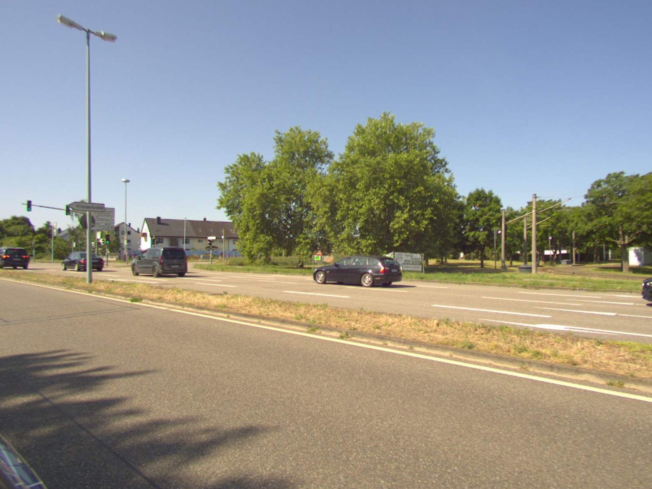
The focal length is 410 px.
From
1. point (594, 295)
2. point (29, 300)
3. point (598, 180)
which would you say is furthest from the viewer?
point (598, 180)

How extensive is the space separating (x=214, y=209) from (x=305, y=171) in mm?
11679

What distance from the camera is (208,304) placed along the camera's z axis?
10396 mm

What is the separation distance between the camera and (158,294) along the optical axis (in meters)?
12.9

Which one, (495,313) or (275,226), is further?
(275,226)

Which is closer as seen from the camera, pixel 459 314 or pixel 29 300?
pixel 459 314

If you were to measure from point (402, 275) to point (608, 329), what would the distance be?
10743 millimetres

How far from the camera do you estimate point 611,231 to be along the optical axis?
44564 mm

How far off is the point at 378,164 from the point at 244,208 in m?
17.3

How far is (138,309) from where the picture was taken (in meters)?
10.4

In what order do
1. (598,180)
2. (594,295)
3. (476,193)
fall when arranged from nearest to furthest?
(594,295) < (598,180) < (476,193)

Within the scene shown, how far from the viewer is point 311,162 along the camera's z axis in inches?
2083

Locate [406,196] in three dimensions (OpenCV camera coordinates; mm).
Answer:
(7140, -4124, 36651)

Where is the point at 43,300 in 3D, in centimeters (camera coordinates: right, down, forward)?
(-864, 165, 1273)

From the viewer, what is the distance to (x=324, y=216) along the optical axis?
130 feet

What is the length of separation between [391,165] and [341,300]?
23.9 meters

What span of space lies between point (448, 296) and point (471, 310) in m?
4.17

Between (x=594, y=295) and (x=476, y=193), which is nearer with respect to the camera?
(x=594, y=295)

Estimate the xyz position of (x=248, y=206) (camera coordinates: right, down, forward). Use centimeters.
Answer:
(-833, -403, 4468)

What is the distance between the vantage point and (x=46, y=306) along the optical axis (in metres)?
11.3

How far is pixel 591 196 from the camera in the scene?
4206 cm

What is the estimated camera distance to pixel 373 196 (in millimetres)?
34395

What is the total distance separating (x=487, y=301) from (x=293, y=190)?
3409 centimetres
